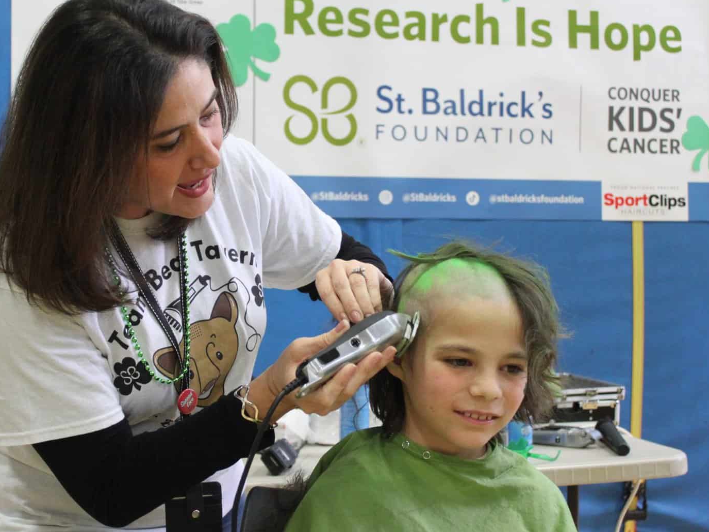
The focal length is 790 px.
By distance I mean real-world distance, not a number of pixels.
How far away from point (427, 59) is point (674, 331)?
142 centimetres

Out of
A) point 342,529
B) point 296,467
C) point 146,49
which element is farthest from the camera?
point 296,467

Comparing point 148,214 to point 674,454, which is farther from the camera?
point 674,454

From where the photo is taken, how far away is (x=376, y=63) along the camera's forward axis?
2776mm

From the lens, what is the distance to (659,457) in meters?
1.98

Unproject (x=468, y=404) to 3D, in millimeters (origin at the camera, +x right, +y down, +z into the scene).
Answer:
(177, 214, 1232)

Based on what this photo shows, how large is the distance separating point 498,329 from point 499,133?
176 cm

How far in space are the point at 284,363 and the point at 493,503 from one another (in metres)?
0.50

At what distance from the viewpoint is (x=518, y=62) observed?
2.90 meters

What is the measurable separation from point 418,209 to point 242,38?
0.84 meters

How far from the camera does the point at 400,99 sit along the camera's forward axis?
280 centimetres

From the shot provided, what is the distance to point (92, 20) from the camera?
3.56ft

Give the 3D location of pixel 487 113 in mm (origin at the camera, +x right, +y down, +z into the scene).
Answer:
(479, -550, 2879)

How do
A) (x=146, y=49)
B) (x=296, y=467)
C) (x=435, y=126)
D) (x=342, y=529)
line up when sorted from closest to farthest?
(x=146, y=49), (x=342, y=529), (x=296, y=467), (x=435, y=126)

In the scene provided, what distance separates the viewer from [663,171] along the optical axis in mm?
3048

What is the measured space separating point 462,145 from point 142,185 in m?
1.87

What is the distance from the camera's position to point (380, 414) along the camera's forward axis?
144 cm

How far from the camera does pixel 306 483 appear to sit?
1399 millimetres

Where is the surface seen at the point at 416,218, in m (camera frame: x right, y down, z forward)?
(0.22, -0.17, 2.82)

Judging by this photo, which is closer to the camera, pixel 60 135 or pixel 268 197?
pixel 60 135

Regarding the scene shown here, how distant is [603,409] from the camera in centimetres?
222

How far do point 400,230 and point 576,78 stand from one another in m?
0.88

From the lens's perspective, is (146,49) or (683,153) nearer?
(146,49)
